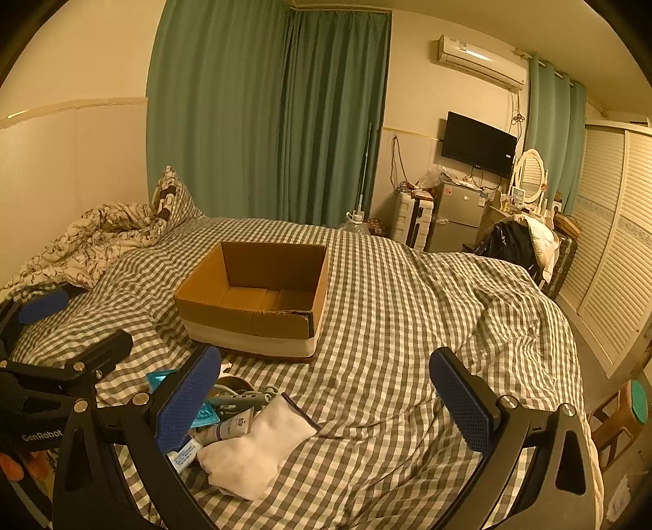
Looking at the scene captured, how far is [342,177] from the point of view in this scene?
2.237m

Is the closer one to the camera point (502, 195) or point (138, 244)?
point (138, 244)

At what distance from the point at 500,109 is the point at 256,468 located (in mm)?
2720

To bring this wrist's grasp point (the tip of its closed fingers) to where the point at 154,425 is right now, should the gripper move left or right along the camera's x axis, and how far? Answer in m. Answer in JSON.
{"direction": "left", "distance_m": 0.052}

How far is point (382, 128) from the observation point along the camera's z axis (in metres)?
1.921

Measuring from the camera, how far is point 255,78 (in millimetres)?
1342

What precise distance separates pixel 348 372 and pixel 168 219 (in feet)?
2.139

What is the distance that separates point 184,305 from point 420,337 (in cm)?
40.3

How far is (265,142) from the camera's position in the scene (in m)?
1.854

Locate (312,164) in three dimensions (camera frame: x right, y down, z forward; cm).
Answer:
(-13.1, -103.3, 221.1)

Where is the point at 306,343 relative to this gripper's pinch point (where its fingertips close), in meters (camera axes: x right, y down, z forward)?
(-0.029, 0.061, 0.213)

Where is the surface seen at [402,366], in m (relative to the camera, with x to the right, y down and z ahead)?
(0.125, 0.150, 0.377)

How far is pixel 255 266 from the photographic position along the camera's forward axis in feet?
1.618

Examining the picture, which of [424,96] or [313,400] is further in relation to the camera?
[424,96]

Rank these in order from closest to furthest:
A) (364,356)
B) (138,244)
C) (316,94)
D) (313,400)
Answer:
(313,400) → (364,356) → (138,244) → (316,94)

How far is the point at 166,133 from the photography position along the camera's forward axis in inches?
31.68

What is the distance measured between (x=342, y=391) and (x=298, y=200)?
2.271 metres

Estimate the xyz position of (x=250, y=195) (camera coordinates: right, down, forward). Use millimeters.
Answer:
(-578, -603, 1803)

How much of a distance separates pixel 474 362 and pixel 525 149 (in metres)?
2.449

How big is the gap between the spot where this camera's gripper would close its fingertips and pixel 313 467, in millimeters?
195

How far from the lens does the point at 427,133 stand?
1.837 metres

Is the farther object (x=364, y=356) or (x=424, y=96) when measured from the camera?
(x=424, y=96)

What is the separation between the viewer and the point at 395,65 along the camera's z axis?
160.1 centimetres

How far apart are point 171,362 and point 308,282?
30.1 centimetres

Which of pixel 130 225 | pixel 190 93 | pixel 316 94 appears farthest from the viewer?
pixel 316 94

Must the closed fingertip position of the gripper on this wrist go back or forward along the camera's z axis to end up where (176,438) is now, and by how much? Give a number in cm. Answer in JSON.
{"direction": "back", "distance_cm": 7.0}

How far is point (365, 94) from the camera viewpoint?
1.811 metres
